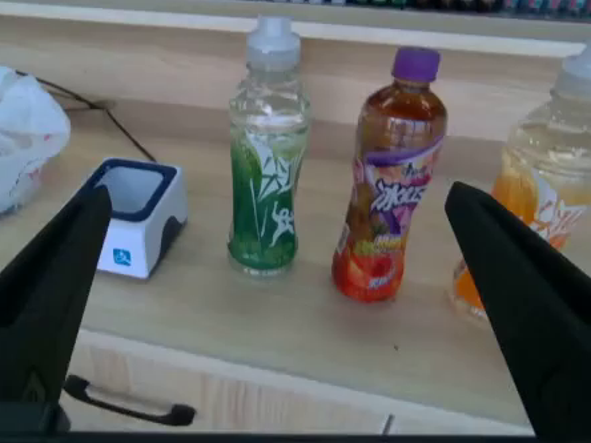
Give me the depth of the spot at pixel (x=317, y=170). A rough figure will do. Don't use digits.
fifty-eight centimetres

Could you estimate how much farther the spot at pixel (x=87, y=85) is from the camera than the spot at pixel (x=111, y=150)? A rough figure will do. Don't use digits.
sixteen centimetres

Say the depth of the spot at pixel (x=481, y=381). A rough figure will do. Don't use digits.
thirty-five centimetres

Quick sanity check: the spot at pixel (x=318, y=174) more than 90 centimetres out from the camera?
no

